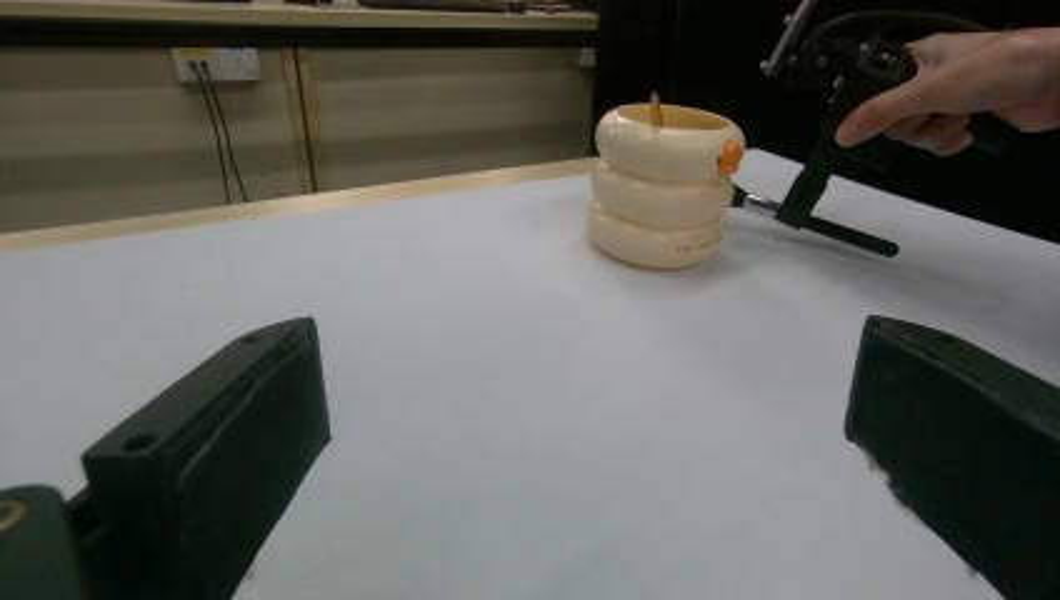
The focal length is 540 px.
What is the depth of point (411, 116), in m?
1.612
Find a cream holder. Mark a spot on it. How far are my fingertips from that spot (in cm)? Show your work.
Where the fingertips would meet: at (576, 336), depth ~ 11.4 cm
Cream holder: at (663, 168), depth ~ 34.9 cm
Ahead = object depth - fingertip depth = 34.9 - 11.4 = 23.5 cm
Right of the fingertips ~ 7.6 cm
Down from the fingertips ~ -9.2 cm
Distance = sqrt(ahead**2 + right**2 + down**2) = sqrt(23.5**2 + 7.6**2 + (-9.2)**2) = 26.4 cm
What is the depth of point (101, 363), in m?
0.263
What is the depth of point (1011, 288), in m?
0.402
